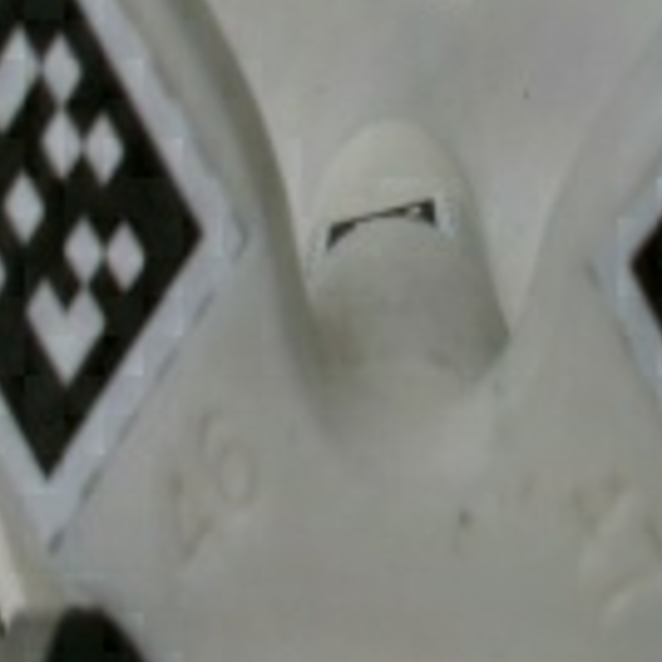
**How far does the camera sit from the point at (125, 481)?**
68 mm

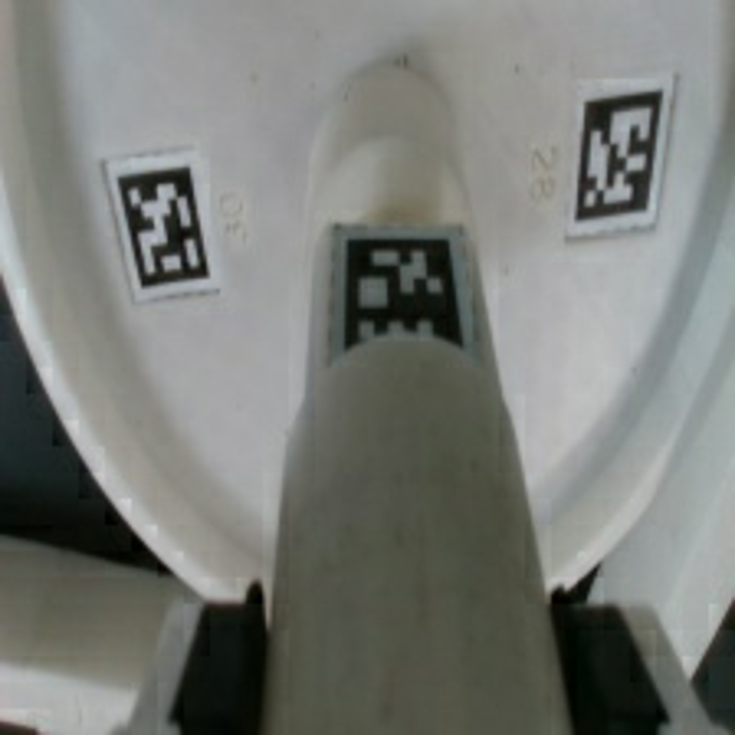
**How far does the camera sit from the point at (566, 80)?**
131 mm

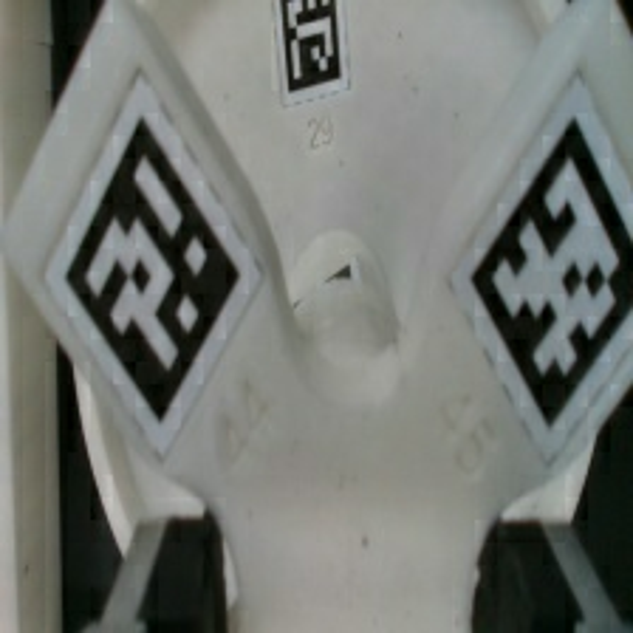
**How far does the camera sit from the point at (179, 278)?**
64 mm

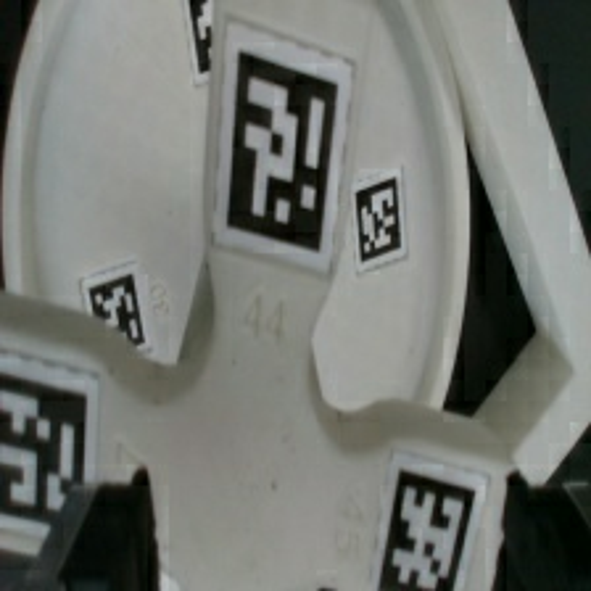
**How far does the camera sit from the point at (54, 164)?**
177 mm

